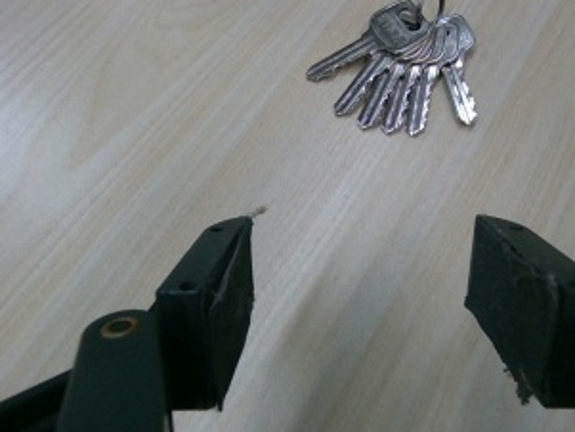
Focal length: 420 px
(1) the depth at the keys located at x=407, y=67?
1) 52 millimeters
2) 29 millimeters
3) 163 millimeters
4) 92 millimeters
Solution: 3) 163 millimeters
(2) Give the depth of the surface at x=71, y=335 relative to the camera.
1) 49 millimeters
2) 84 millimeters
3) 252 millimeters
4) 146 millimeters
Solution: 4) 146 millimeters
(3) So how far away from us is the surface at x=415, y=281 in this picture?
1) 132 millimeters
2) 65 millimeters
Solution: 1) 132 millimeters
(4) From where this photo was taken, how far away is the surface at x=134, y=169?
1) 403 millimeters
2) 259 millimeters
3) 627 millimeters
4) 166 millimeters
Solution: 4) 166 millimeters
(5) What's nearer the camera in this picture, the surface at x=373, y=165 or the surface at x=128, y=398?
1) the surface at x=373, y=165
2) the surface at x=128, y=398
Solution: 2) the surface at x=128, y=398
